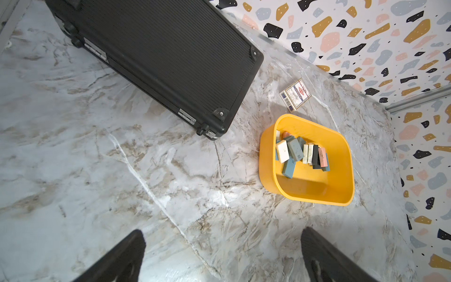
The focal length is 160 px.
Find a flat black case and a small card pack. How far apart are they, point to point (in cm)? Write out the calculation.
Flat black case: at (158, 53), depth ≈ 24.9 cm
Small card pack: at (295, 93), depth ≈ 42.2 cm
Difference in the image plane ≈ 29.3 cm
Depth difference = 42.2 - 24.9 = 17.3 cm
Straight-line distance = √(difference in the image plane² + depth difference²) = √(29.3² + 17.3²) = 34.0 cm
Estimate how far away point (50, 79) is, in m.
0.238
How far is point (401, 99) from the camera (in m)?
0.646
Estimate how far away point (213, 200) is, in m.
0.300
